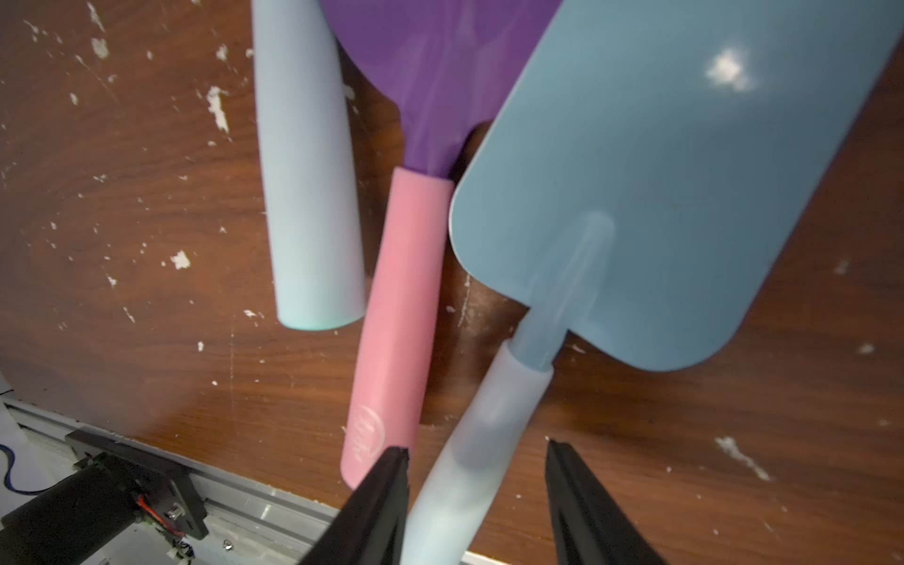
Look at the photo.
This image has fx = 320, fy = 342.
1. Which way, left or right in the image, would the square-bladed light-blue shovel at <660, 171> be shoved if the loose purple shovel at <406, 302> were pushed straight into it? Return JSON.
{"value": "right"}
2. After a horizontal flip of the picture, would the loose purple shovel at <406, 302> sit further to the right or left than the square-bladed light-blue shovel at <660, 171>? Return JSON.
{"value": "right"}
